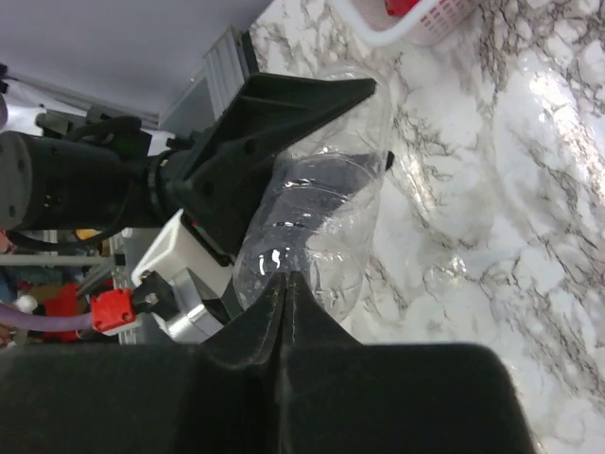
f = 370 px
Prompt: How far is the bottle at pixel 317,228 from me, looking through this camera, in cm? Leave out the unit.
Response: 18.1

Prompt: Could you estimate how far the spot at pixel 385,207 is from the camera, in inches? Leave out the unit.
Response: 17.7

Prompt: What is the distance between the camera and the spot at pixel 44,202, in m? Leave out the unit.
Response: 0.203

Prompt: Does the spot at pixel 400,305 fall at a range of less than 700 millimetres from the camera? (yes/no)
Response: Yes

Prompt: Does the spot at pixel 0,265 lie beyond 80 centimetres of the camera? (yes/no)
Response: Yes

